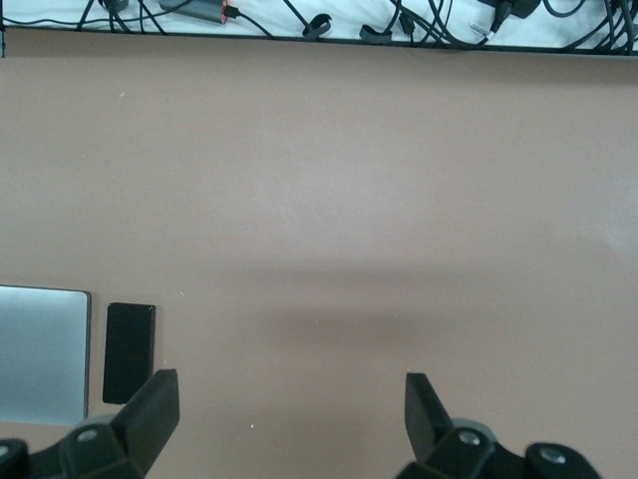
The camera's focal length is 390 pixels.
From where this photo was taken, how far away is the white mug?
This photo doesn't show any white mug.
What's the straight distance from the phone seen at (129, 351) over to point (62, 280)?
About 15.3 cm apart.
